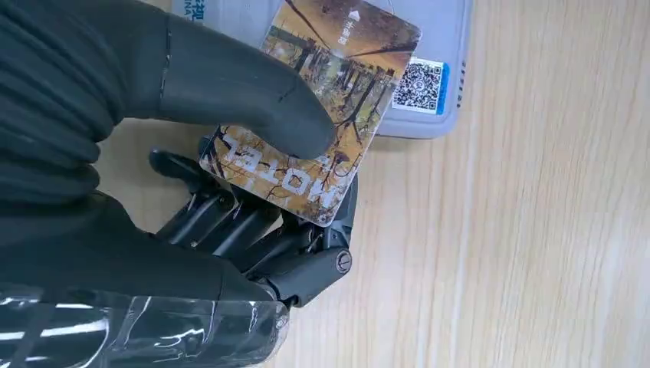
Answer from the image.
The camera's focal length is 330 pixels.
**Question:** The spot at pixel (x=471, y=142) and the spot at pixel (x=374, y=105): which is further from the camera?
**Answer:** the spot at pixel (x=471, y=142)

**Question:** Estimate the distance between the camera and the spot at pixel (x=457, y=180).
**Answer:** 233mm

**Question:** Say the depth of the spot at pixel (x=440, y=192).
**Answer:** 232mm

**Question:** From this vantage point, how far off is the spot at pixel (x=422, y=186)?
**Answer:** 227mm

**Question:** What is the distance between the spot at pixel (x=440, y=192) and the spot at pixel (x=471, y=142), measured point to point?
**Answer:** 41mm

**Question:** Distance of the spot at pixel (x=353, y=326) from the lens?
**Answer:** 231mm

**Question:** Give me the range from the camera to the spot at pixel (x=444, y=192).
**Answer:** 232mm

